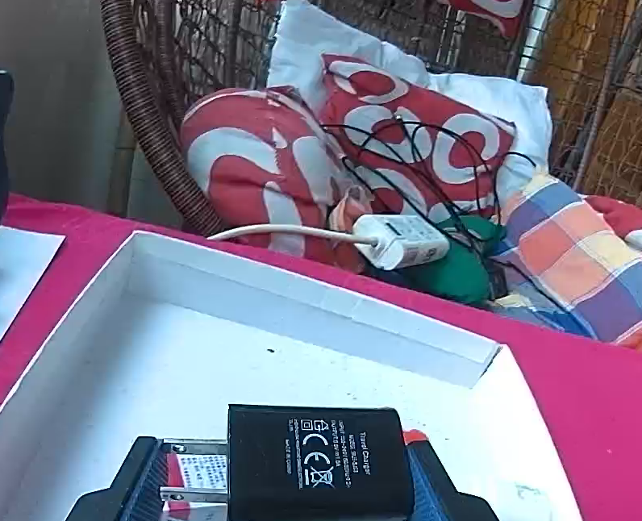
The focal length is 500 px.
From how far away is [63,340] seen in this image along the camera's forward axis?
0.193m

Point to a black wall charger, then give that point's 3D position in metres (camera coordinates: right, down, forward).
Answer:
[316,470], at (-0.001, 0.045, 0.101)

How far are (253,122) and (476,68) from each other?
0.611 meters

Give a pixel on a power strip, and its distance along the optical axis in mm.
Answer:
(401, 240), 452 mm

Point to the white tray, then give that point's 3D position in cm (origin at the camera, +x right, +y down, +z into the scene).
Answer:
(304,297), at (-1.0, 2.2, 30.2)

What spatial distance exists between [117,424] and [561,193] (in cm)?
73.9

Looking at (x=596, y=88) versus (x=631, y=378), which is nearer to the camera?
(x=631, y=378)

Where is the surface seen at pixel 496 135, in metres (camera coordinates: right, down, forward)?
(0.303, -0.221, 0.809)

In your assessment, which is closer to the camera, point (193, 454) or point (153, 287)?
point (193, 454)

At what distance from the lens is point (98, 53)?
2.699 ft

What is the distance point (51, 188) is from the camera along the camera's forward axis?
756mm

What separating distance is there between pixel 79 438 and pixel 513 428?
238mm

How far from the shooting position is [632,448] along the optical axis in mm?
333

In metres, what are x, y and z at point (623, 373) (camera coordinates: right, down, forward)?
(0.321, 0.105, 0.445)

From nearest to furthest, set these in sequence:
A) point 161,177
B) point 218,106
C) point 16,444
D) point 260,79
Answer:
point 16,444 < point 161,177 < point 218,106 < point 260,79

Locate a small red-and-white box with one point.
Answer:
(191,518)

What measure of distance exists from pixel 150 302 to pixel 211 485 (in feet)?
0.653

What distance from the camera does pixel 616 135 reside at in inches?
33.90

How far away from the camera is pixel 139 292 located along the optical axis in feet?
0.938

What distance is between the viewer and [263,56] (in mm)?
703

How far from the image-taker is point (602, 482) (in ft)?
0.920
